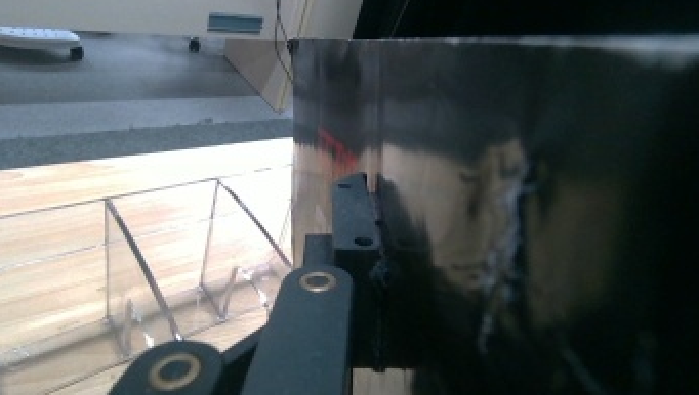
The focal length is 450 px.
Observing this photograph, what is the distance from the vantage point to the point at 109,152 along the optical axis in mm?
1402

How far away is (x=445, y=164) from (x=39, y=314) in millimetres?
375

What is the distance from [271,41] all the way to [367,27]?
45.0cm

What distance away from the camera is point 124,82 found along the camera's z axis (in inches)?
69.20

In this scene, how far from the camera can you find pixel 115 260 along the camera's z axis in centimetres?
30.0

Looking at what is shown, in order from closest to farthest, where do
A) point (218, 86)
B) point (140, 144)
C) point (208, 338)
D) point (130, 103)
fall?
1. point (208, 338)
2. point (140, 144)
3. point (130, 103)
4. point (218, 86)

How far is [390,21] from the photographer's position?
5.330 feet

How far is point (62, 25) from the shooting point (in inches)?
51.35

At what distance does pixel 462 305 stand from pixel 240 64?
224.4 cm

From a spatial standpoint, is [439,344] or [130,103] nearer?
[439,344]

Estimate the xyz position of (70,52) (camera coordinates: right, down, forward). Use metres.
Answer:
(-1.145, -0.598, 1.758)

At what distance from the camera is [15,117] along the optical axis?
139.5 centimetres

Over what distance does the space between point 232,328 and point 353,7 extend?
1746 mm

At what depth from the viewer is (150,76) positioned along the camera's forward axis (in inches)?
73.31

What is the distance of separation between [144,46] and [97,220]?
82.60 inches

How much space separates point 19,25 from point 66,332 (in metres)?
1.330

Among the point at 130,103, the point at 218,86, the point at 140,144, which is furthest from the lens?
the point at 218,86

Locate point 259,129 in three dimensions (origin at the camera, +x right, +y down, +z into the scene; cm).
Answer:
(-36.8, -27.6, 179.6)

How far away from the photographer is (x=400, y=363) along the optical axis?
9.1cm

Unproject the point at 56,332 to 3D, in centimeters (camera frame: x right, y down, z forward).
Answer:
(-22.0, 10.2, 32.6)

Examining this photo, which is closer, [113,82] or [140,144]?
[140,144]

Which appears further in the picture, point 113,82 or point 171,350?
point 113,82

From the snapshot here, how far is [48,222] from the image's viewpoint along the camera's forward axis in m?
0.264
